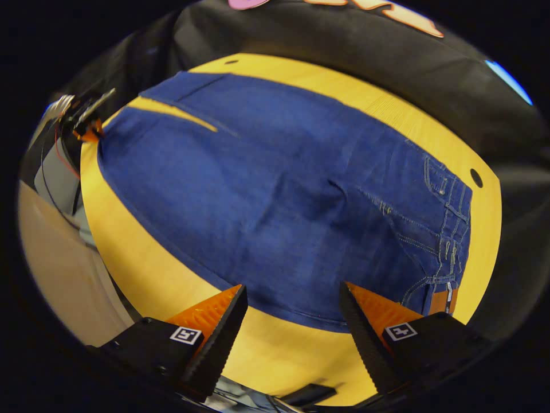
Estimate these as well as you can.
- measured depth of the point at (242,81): 33.8 cm
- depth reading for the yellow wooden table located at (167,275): 19.0 cm
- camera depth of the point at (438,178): 20.5 cm
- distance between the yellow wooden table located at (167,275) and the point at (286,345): 17.3 cm
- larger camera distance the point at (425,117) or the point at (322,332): The point at (425,117)
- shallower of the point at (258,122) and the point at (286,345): The point at (286,345)
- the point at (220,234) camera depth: 20.1 cm
